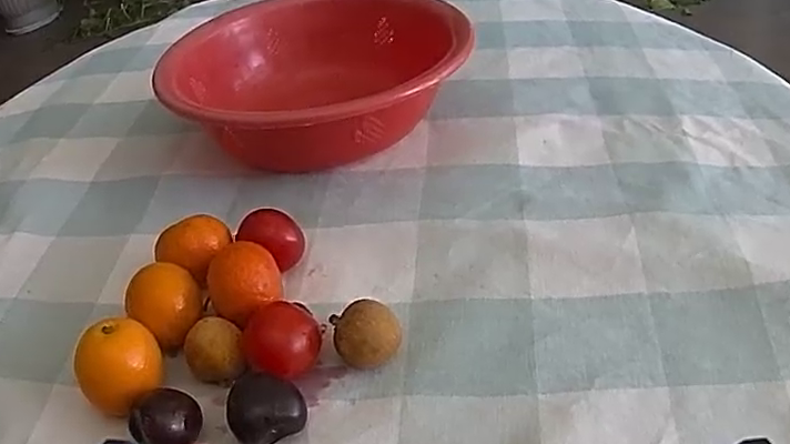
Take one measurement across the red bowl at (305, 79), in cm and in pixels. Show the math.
Real span ~ 17.3 cm
Opposite edges: (168, 109), (472, 48)
Span in pixels = sqrt((472 - 168)**2 + (109 - 48)**2) = 310 px
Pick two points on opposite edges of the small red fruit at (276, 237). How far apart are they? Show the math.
Real span ~ 3.3 cm
Opposite edges: (247, 215), (302, 256)
Span in pixels = sqrt((302 - 247)**2 + (256 - 215)**2) = 69 px
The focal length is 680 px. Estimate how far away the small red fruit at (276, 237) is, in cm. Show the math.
Depth = focal length * real span / span in pixels = 680 * 3.3 / 69 = 32.5 cm
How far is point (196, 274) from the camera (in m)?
0.30
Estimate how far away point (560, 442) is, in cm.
24.5
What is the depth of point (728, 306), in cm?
29.0
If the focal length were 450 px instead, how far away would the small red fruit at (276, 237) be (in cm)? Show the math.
Depth = focal length * real span / span in pixels = 450 * 3.3 / 69 = 21.5 cm
